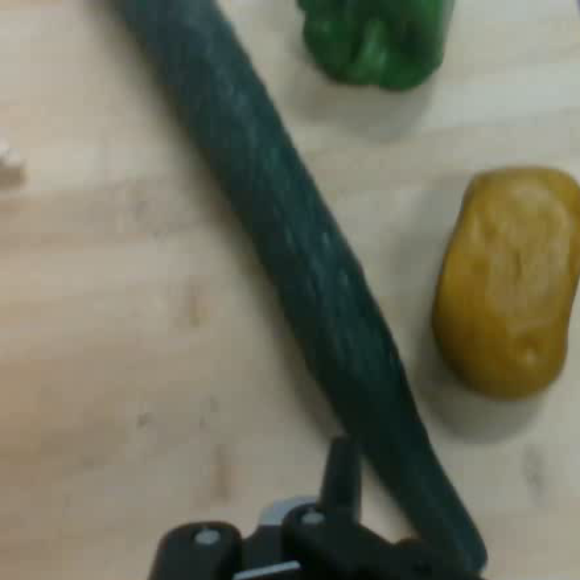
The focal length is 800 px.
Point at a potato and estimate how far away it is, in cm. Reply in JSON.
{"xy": [515, 256], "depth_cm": 29.5}
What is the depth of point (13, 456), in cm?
31.9
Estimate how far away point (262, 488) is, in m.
0.319
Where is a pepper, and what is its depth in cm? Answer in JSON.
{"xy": [381, 42], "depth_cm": 33.8}
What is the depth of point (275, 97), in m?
0.364
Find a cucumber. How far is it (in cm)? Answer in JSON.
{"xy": [222, 102], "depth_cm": 32.1}
